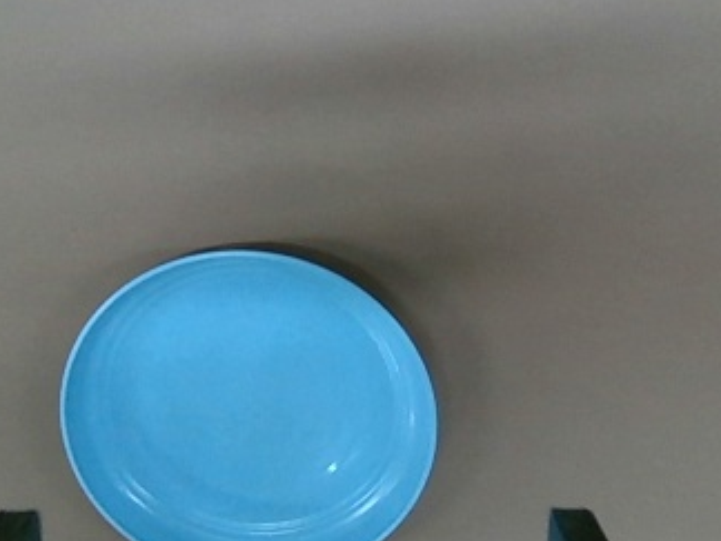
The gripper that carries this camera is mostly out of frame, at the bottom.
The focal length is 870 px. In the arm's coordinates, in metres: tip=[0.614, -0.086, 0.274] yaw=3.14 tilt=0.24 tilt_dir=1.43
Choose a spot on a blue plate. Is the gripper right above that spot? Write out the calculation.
Blue plate: at (248, 399)
Spot straight below the gripper: (348, 145)
Offset right in the picture ≈ -0.057 m
Offset up in the picture ≈ -0.139 m
Picture right, in the arm's axes = (cos(yaw), sin(yaw)) = (cos(3.14), sin(3.14)) = (-1.000, 0.002)
Picture up, in the arm's axes = (-sin(yaw), cos(yaw)) = (-0.002, -1.000)
Move = offset right × picture right + offset up × picture up = -0.057 × (-1.000, 0.002) + (-0.139) × (-0.002, -1.000) = (0.057, 0.139) m
Goal = tip + move = (0.614, -0.086) + (0.057, 0.139) = (0.671, 0.053) m
Distance to move = √(0.057² + 0.139²) = 0.150 m
Lined up (within 0.02 m)? 0.150 ≥ 0.02, so no
